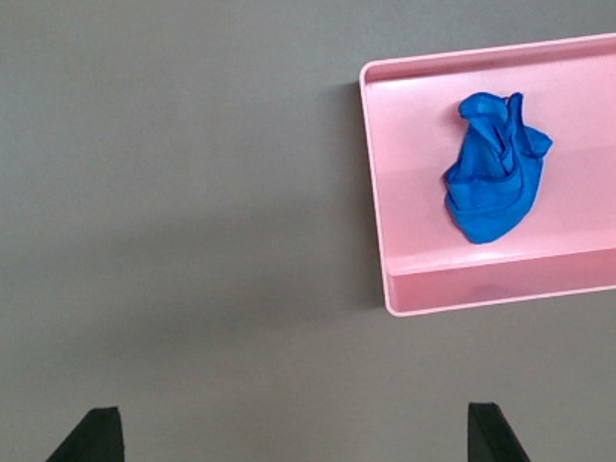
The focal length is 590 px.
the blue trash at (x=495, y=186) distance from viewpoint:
0.60 metres
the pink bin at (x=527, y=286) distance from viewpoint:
0.58 metres
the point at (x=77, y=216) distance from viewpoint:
0.66 metres
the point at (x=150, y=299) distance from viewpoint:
0.67 metres
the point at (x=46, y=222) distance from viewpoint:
0.66 metres
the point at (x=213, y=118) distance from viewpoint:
0.63 metres
